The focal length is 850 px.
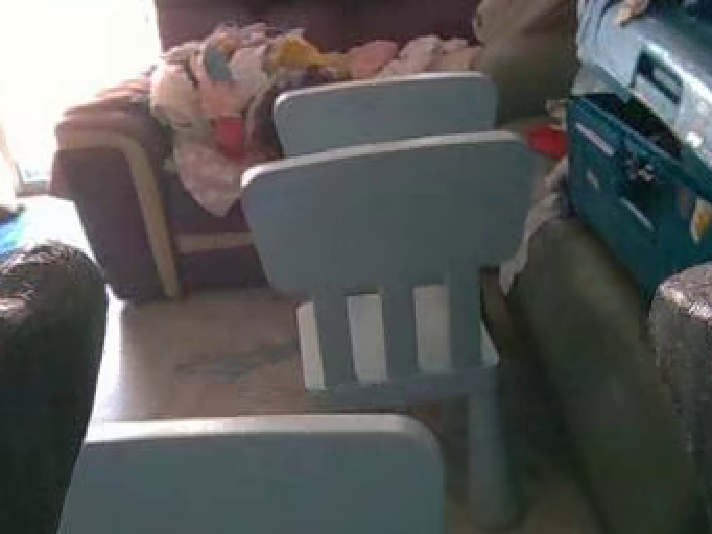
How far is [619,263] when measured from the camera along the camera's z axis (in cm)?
114.3

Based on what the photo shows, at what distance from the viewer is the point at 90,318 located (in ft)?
0.301

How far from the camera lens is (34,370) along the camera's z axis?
7.7 centimetres

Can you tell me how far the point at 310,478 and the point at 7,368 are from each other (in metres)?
0.512

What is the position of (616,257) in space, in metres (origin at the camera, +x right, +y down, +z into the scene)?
(0.349, -0.015, 1.153)

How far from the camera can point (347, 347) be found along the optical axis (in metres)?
1.226

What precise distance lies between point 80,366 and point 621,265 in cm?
111.3

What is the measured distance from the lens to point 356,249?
113.8 cm

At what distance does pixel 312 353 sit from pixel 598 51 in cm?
61.0

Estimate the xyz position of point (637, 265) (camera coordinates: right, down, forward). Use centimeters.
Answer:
(33.9, -0.4, 104.1)

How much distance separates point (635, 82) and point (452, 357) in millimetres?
464

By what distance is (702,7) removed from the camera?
39.19 inches

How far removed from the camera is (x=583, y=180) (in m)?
1.236

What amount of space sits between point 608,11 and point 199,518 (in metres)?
0.884

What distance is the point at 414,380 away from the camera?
126.3 cm

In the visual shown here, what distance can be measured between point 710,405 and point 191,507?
1.727 ft

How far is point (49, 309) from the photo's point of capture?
8.2cm

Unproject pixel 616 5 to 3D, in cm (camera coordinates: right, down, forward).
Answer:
(34.7, -35.2, 113.3)
